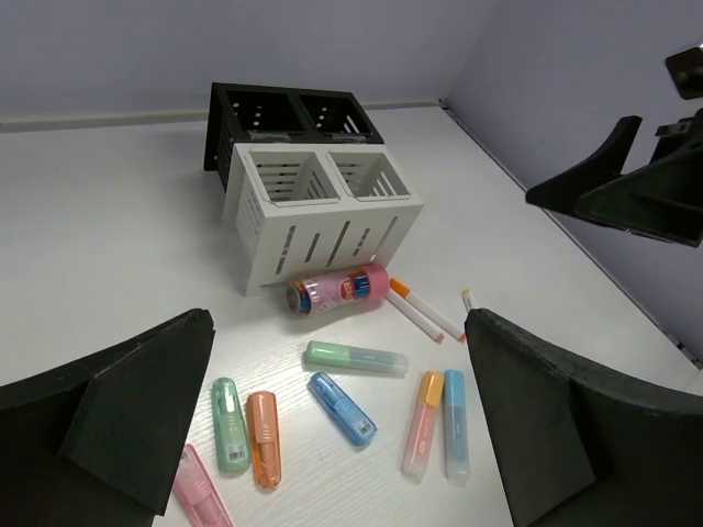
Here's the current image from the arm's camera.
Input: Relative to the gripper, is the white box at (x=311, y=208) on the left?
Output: Yes.
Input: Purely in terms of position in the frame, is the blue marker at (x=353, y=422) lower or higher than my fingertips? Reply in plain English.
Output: The blue marker at (x=353, y=422) is lower in the frame.
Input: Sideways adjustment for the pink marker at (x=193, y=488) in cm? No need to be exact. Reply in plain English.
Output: Around 12 centimeters left.
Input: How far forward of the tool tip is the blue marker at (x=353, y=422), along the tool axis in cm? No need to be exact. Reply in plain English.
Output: 7 centimeters.
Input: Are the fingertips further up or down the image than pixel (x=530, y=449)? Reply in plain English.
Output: The fingertips are further up in the image.
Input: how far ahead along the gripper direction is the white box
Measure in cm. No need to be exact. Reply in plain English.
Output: Approximately 23 centimeters.
